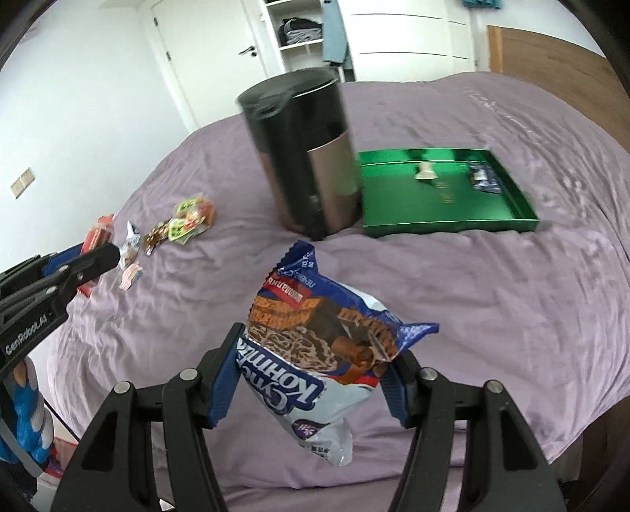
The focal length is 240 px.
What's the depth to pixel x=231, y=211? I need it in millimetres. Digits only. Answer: 434
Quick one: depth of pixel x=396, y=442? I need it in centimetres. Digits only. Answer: 16.1
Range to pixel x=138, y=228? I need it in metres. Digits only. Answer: 0.496
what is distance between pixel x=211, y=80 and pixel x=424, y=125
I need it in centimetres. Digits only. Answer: 197.6
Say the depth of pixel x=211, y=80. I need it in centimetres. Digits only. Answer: 154.0
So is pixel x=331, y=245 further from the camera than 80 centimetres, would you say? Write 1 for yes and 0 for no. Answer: 0
